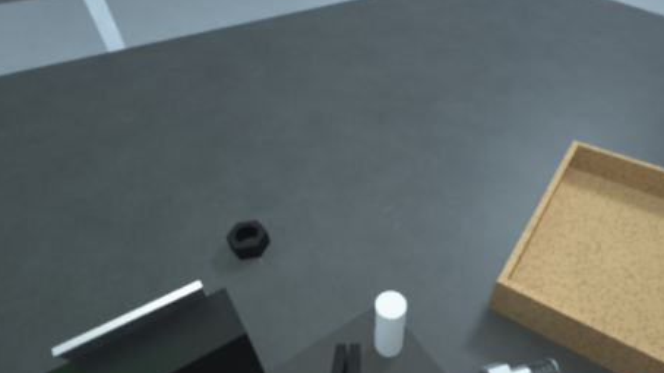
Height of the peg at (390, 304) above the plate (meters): 0.046
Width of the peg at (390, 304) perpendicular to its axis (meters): 0.017
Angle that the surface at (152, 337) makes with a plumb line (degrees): 90
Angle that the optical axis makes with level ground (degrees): 41
